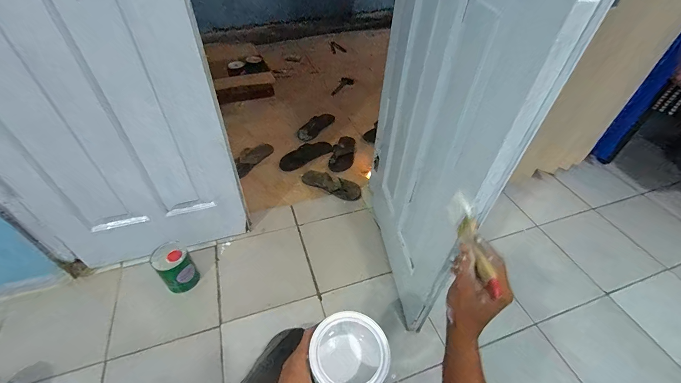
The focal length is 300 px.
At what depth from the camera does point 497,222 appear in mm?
1192

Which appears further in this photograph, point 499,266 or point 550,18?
point 499,266

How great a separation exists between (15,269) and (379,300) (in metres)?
1.164

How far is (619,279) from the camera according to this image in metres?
1.064

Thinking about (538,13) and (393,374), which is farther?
(393,374)

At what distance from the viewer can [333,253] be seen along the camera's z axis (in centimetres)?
109.5

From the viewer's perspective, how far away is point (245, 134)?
1681 mm

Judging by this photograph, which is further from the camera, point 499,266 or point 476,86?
point 476,86

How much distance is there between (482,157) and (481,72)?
0.431 feet

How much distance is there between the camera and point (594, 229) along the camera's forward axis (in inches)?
47.61

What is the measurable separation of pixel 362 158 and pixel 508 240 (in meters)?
0.714

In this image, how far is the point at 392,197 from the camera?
93.8cm

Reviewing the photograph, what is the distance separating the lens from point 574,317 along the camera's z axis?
978mm

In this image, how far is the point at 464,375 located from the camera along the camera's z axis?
40.1 cm

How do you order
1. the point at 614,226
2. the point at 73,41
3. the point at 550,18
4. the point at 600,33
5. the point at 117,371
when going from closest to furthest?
the point at 550,18 < the point at 73,41 < the point at 117,371 < the point at 600,33 < the point at 614,226

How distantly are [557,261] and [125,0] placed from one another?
1.504m

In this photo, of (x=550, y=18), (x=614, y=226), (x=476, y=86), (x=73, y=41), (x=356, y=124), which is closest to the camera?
(x=550, y=18)

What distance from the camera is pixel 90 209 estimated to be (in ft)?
3.840

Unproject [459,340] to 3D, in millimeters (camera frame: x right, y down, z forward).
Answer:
(167, 209, 422)

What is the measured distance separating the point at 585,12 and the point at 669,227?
1.453m

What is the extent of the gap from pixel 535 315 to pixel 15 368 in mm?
1493

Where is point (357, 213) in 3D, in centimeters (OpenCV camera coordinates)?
(6.9, 9.0, 123.1)

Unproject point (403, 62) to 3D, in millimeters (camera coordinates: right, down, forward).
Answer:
(164, -334, 781)
